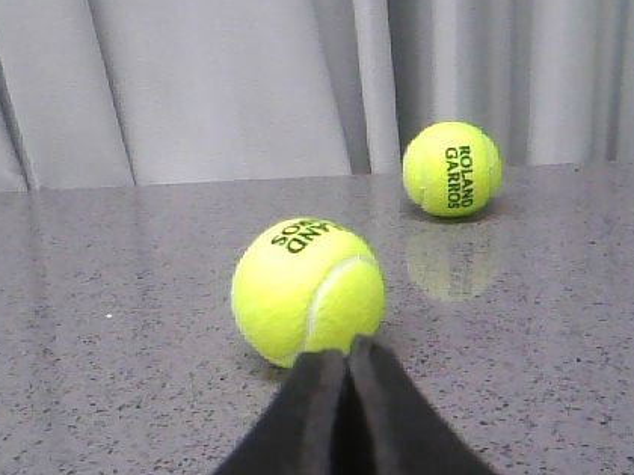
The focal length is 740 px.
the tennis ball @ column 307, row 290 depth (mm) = 302
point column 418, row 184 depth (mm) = 506
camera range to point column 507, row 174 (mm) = 625
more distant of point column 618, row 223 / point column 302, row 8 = point column 302, row 8
